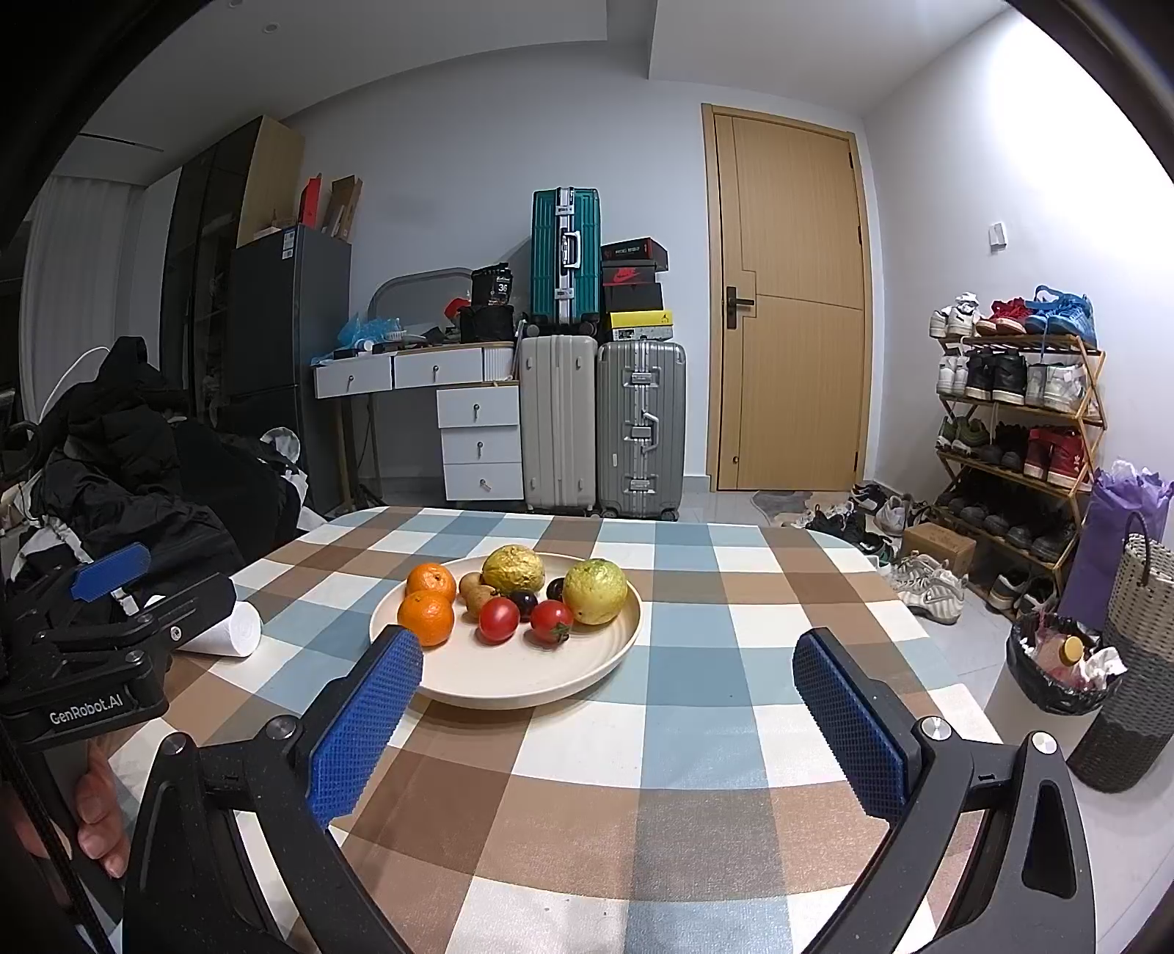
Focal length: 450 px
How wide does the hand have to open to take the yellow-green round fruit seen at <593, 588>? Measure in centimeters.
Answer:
Something like 4.9 centimetres.
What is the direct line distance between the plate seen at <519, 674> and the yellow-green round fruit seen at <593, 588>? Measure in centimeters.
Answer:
8.3 centimetres
